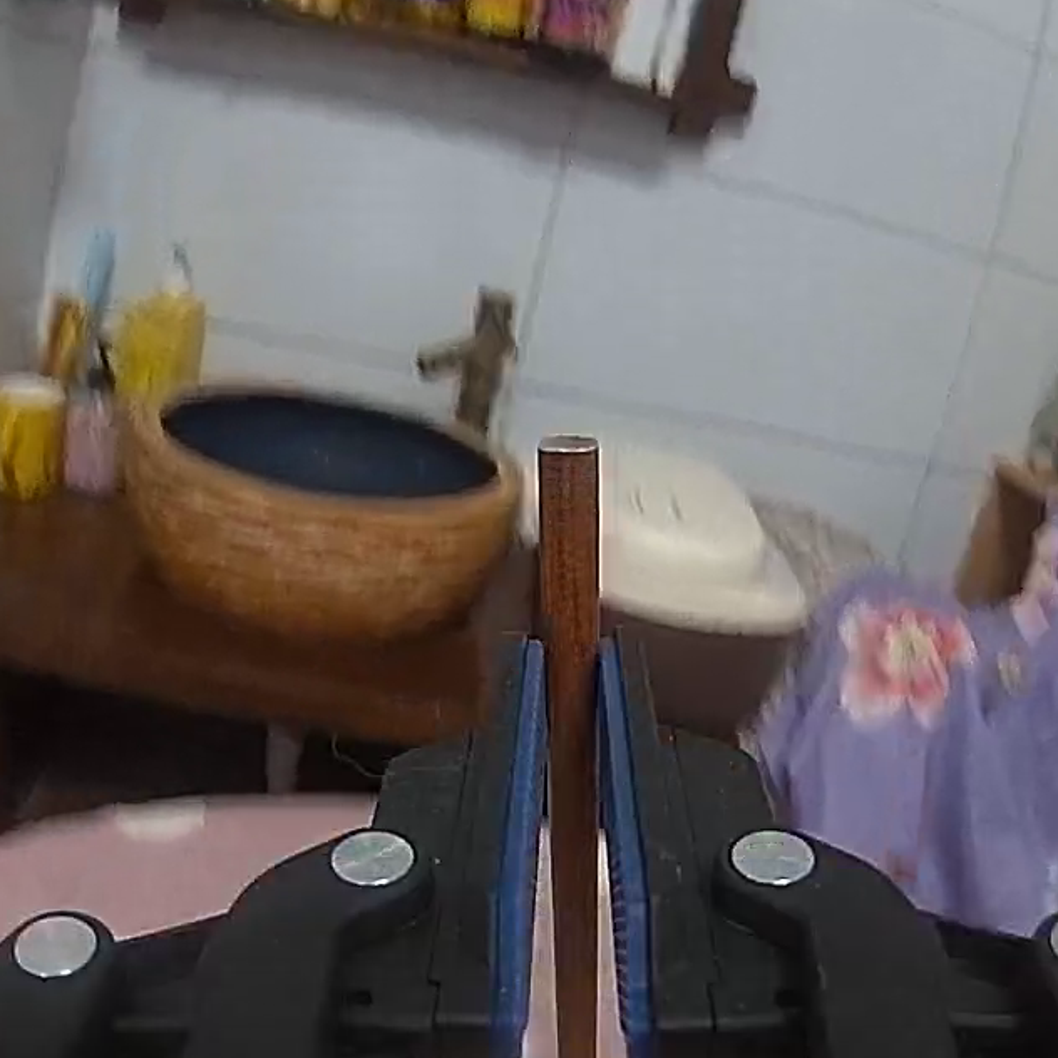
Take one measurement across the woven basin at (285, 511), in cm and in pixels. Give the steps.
Physical span ≈ 33.7 cm
Edge pixels: (127, 477), (499, 556)
Span in pixels = sqrt((499 - 127)^2 + (556 - 477)^2) = 380 px
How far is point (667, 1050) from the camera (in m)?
0.07
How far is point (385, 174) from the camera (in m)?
1.15
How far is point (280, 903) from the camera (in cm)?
7.2
